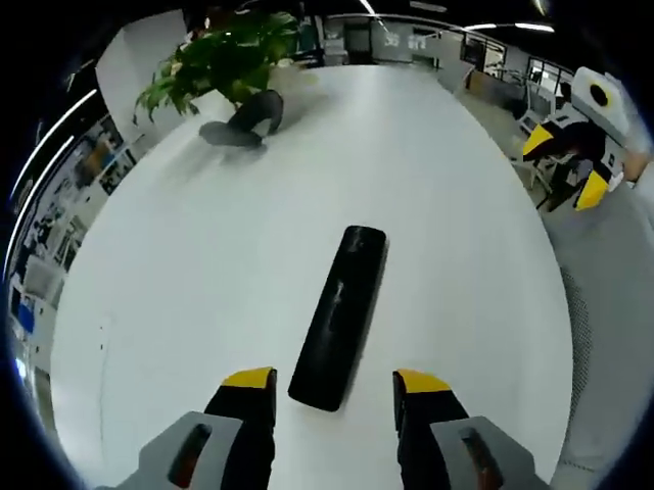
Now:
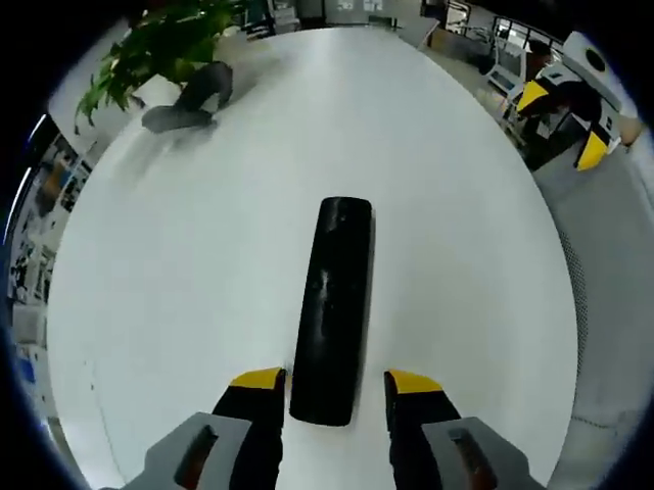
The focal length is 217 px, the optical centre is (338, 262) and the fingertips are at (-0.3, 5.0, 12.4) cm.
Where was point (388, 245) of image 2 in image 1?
[397, 268]
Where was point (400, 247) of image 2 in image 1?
[406, 271]
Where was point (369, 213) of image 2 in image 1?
[383, 243]
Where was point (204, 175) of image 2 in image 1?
[250, 191]
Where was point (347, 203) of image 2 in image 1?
[367, 232]
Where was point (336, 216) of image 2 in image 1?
[357, 241]
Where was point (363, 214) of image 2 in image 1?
[378, 243]
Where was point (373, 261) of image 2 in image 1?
[382, 280]
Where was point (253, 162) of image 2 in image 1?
[294, 187]
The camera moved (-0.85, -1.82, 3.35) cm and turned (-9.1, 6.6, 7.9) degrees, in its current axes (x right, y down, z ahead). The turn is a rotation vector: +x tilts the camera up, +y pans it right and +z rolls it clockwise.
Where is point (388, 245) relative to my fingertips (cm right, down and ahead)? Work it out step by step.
Match in image 1: (397, 268)
Lens distortion: small
Corrected for the turn = (397, 268) rotated by (9.1, -6.6, -7.9) degrees = (369, 227)
Disparity in x = 369 - 388 = -19 px
Pixels from centre = 369 - 338 = 31 px
Depth = (focal length * move right - pixels from centre * move ahead) / disparity = (217 * (-0.85) - 31 * 3.35) / (-19) = (-184.45 - 103.85) / (-19) = -288.3 / (-19) = 15.2 cm
Right of the camera = (x - centre x) * depth / focal length = (388 - 338) * 15.2 / 217 = 3.5 cm
Down from the camera = (y - centre y) * depth / focal length = (245 - 262) * 15.2 / 217 = -1.2 cm
From the fingertips = (right, down, depth) - fingertips = (3.5, -1.2, 15.2) - (-0.3, 5.0, 12.4) = (3.8, -6.2, 2.8) cm
Between the fingers? no
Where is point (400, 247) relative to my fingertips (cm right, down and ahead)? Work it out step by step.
Match in image 1: (406, 271)
Lens distortion: small
Corrected for the turn = (406, 271) rotated by (9.1, -6.6, -7.9) degrees = (378, 229)
Disparity in x = 378 - 400 = -22 px
Pixels from centre = 378 - 338 = 40 px
Depth = (focal length * move right - pixels from centre * move ahead) / disparity = (217 * (-0.85) - 40 * 3.35) / (-22) = (-184.45 - 134) / (-22) = -318.45 / (-22) = 14.5 cm
Right of the camera ≈ 4.3 cm
Down from the camera ≈ -1.0 cm
From the fingertips = (right, down, depth) - fingertips = (4.3, -1.0, 14.5) - (-0.3, 5.0, 12.4) = (4.6, -6.0, 2.1) cm
Between the fingers? no
